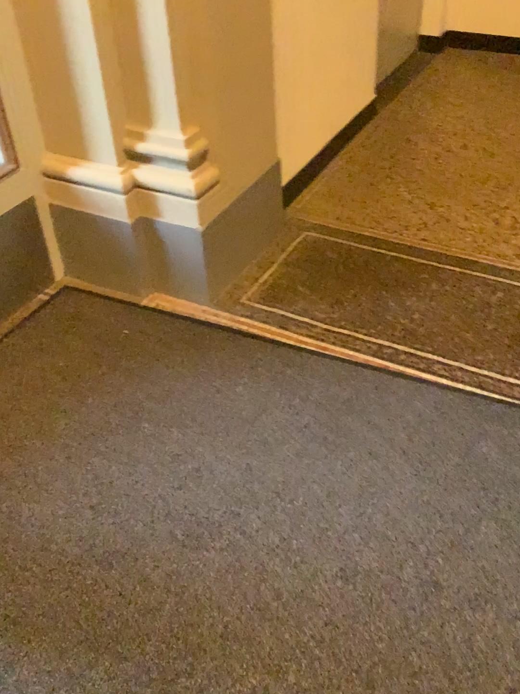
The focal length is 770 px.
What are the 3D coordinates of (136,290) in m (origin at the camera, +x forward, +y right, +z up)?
(2.49, -0.40, 0.18)

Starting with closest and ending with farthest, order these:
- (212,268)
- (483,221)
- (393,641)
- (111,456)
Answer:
(393,641) → (111,456) → (212,268) → (483,221)

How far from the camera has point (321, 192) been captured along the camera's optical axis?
3.02m

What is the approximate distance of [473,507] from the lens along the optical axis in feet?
5.82

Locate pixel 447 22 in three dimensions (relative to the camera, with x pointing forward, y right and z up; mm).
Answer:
(4228, 1042, 1800)

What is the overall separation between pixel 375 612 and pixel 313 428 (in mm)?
552

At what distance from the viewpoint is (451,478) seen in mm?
1845

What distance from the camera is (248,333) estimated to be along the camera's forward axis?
2332mm

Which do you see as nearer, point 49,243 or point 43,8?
point 43,8

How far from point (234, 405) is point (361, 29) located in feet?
6.75

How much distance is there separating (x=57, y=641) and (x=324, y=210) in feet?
6.11

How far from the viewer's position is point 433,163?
3199 mm

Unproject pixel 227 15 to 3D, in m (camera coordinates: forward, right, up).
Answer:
(2.23, -0.10, 0.96)

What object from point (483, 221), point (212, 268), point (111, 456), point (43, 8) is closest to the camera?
point (111, 456)

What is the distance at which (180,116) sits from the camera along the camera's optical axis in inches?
87.2

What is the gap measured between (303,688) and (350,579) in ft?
0.85

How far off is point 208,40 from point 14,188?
74cm

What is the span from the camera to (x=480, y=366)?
217 centimetres

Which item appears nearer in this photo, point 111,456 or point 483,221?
point 111,456

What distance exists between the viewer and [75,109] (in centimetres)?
227

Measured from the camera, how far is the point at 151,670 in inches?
59.2

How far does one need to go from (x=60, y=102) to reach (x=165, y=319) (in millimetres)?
706

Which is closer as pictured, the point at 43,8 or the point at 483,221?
the point at 43,8
